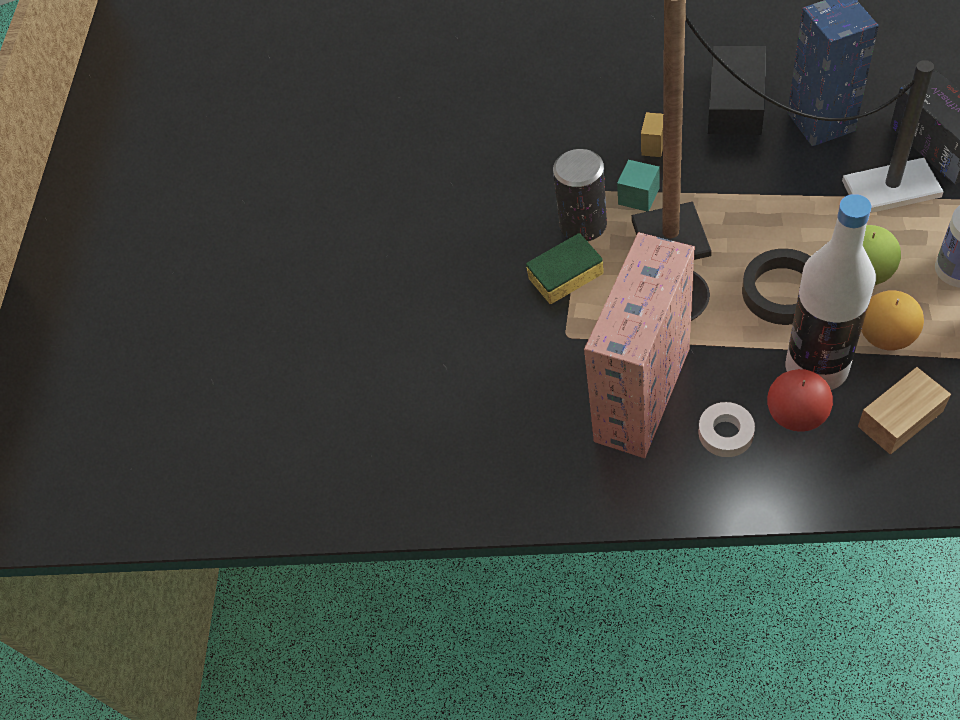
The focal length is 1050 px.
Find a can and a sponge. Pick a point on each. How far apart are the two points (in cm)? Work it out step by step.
Can: at (580, 193), depth: about 136.9 cm
Sponge: at (565, 268), depth: about 139.6 cm
Gap across the image: about 9.7 cm
Depth gap = 139.6 - 136.9 = 2.7 cm
Distance = sqrt(gap across the image^2 + depth gap^2) = sqrt(9.7^2 + 2.7^2) = 10.1 cm
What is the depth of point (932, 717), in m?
1.945
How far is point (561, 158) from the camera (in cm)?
138.3
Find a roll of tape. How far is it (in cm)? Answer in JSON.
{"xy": [760, 268], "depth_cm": 137.1}
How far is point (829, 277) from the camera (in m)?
1.118
